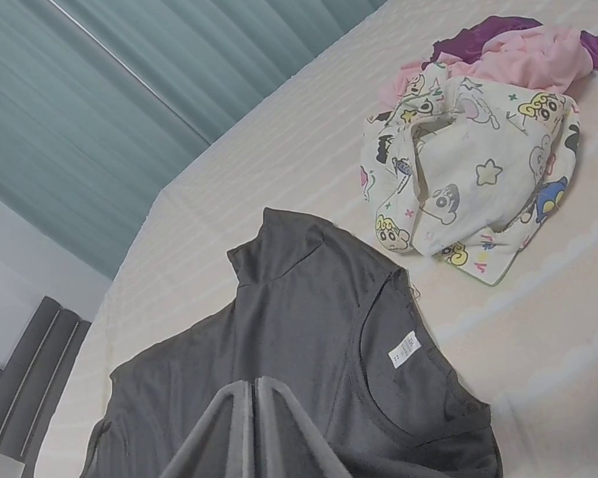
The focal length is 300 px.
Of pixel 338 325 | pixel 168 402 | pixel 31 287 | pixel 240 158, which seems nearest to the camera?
pixel 338 325

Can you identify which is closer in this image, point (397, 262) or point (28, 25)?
point (397, 262)

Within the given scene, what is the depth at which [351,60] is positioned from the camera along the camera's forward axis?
83.5 cm

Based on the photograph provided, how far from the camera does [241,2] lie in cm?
122.9

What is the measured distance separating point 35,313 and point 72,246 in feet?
2.225

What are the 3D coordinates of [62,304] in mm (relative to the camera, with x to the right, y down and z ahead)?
(-1869, 555, 1929)

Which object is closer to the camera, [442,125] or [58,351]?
[442,125]

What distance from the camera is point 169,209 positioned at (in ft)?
3.731

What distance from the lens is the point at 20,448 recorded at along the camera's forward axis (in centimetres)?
110.9

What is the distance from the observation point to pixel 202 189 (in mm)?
990

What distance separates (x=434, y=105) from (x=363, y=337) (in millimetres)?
235

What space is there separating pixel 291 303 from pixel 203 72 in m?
1.516

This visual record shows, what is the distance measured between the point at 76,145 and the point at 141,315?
1615mm

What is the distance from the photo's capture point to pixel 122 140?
161.8 cm

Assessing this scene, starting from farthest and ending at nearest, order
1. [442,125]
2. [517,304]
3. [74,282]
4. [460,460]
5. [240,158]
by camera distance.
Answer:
1. [74,282]
2. [240,158]
3. [442,125]
4. [517,304]
5. [460,460]

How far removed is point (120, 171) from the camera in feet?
5.750

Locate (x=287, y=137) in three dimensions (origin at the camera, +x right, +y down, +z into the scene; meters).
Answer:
(-0.027, -0.268, 0.772)

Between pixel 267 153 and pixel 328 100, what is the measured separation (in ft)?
0.698

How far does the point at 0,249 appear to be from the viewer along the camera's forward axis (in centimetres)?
158.5

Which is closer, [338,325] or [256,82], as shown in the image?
[338,325]

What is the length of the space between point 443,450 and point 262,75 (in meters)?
1.690

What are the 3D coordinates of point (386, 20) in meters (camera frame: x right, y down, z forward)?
(0.318, -0.715, 0.862)

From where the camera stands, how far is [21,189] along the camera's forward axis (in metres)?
1.664
